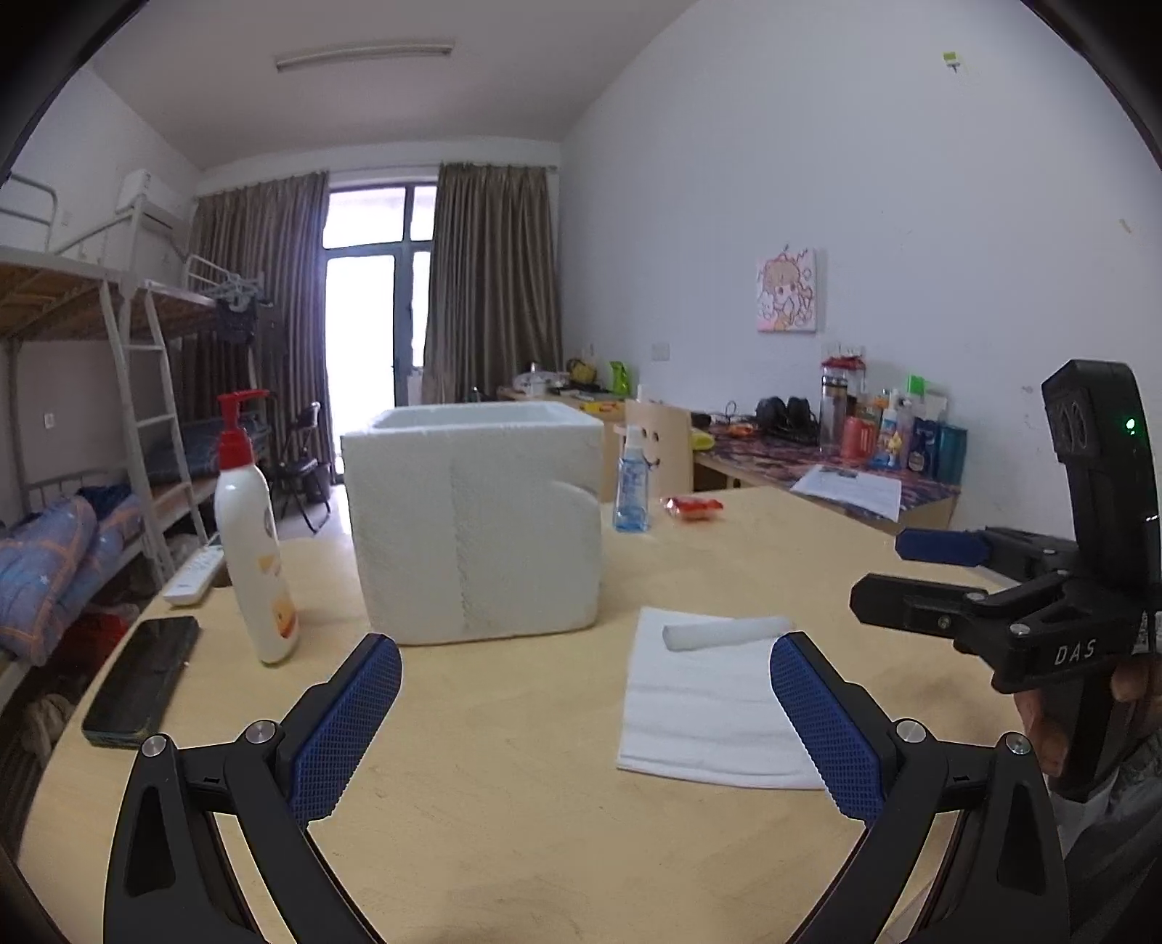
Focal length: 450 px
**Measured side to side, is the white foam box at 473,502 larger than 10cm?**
yes

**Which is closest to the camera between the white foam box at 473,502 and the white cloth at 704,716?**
That's the white cloth.

